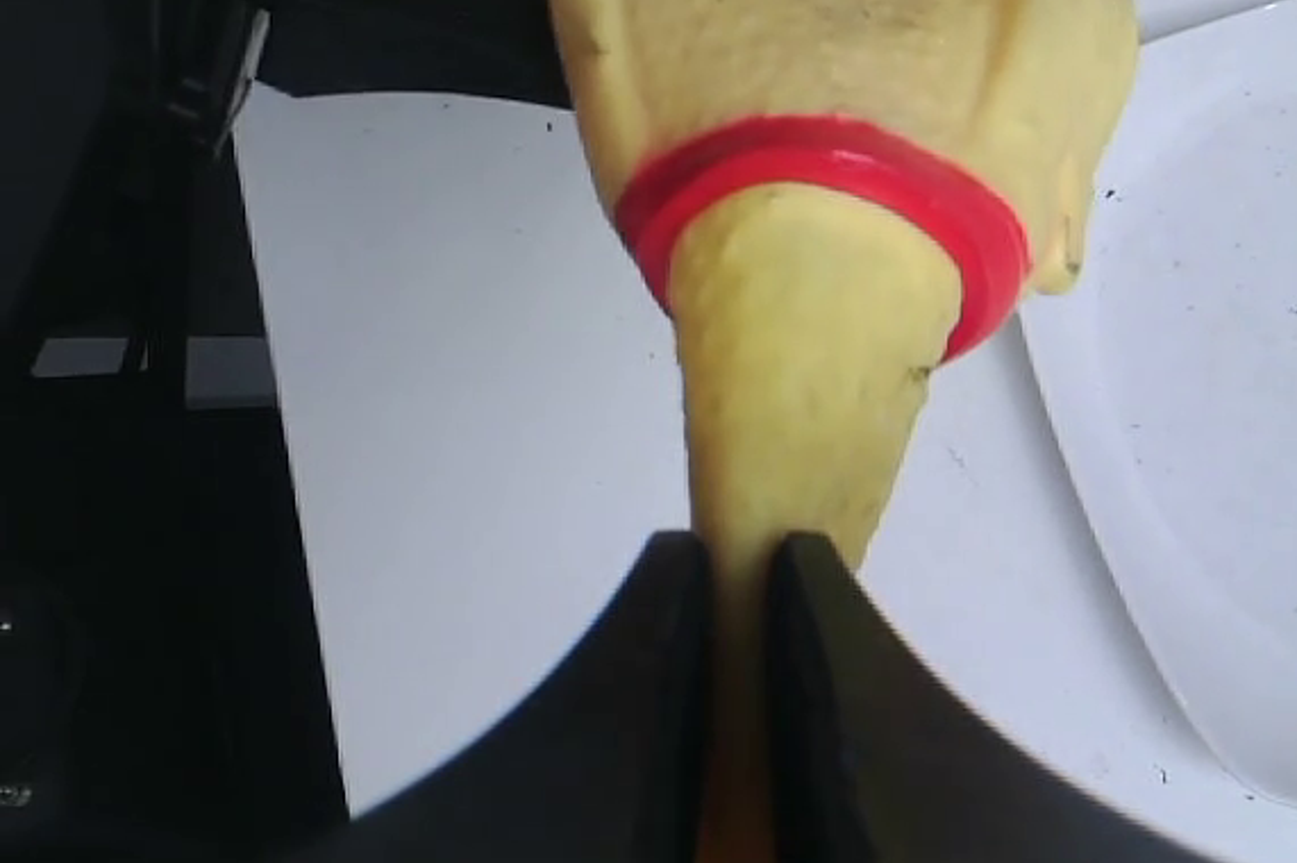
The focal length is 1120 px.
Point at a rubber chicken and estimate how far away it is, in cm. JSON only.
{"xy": [846, 153], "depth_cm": 12.4}
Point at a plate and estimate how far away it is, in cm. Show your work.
Location: (1243, 364)
Edge pixels: (1237, 17), (1237, 773)
Span in the image = 773 − 17 = 756 px
Physical span ≈ 24.1 cm
Distance = focal length × physical span / span in the image = 1120 × 24.1 / 756 = 35.7 cm
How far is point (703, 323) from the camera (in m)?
0.127
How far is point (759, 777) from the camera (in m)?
0.096
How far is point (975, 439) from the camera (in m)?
0.360
